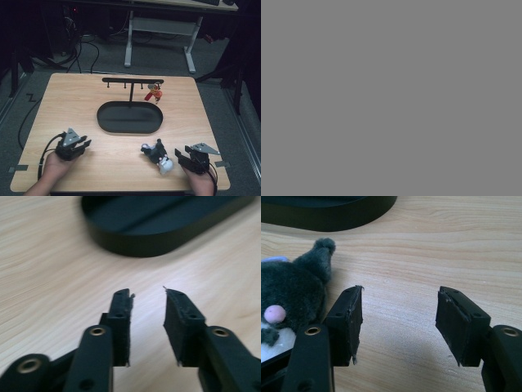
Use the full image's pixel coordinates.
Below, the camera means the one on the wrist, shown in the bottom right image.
What is the depth value of the plush toy at (265, 306)? No need to be exact. Tell me briefly.

10 centimetres from the camera.

I want to know how far the plush toy at (265, 306) is from the spot at (395, 268). No need to be exact. Tell me briefly.

Roughly 10 centimetres.

Order the spot at (395, 268) and the spot at (425, 366) by distance to the camera: which is closest? Tell me briefly.

The spot at (425, 366), by the look of it.

Is the spot at (273, 286) farther from the camera than the spot at (346, 310)?

yes

Out of the spot at (268, 361) and the spot at (466, 219), which is closer in? Tell me briefly.

Should be the spot at (268, 361).

